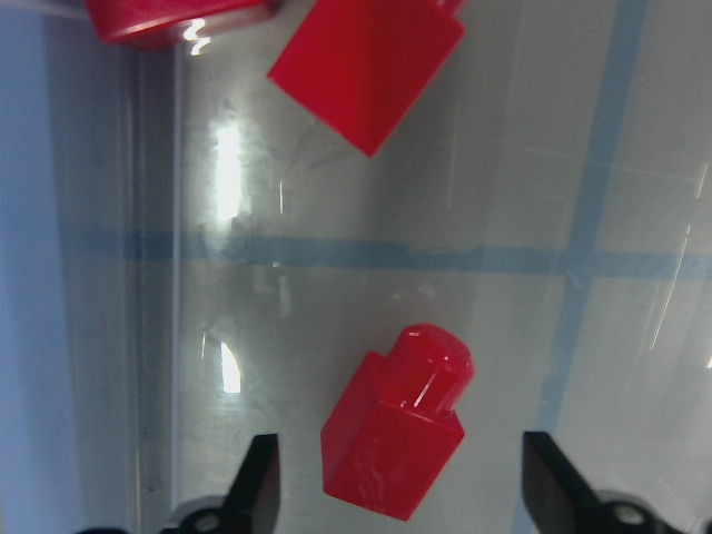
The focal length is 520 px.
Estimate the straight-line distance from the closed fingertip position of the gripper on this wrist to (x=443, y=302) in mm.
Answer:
55

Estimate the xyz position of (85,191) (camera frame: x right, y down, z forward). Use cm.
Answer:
(-8.0, -2.3, 15.0)

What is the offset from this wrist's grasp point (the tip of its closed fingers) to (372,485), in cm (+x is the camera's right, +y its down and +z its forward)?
(-0.8, 1.0, 0.1)

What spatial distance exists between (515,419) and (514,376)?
2.0cm

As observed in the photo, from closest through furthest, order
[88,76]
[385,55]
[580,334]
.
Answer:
[385,55], [88,76], [580,334]

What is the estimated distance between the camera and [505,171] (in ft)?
0.563

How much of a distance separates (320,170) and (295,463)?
0.114 m

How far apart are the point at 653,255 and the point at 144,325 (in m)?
0.182

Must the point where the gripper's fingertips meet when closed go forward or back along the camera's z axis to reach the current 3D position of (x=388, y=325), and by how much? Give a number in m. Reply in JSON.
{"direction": "forward", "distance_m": 0.026}

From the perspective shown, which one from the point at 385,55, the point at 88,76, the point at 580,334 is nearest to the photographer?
the point at 385,55

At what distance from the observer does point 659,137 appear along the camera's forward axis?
0.173 meters

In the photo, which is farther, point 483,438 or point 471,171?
point 483,438

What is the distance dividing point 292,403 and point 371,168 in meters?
0.091

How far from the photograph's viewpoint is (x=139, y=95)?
0.495 feet

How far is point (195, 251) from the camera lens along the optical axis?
0.555 feet

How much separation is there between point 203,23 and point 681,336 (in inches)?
7.85

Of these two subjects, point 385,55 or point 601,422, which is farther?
point 601,422

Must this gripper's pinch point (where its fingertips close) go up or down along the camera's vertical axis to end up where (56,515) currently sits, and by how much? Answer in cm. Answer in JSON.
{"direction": "down", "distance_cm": 2.9}

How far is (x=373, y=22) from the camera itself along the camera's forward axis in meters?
0.117

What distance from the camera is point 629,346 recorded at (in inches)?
7.87

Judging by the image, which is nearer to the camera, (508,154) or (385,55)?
(385,55)

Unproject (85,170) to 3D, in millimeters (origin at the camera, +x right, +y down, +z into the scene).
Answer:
(-79, -28, 149)

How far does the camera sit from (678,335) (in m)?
0.200

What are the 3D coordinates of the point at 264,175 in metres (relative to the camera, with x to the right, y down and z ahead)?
(-0.030, -0.030, 0.163)

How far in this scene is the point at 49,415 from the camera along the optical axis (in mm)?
168

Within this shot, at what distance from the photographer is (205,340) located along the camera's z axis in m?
0.180

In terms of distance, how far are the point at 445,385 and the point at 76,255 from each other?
119 millimetres
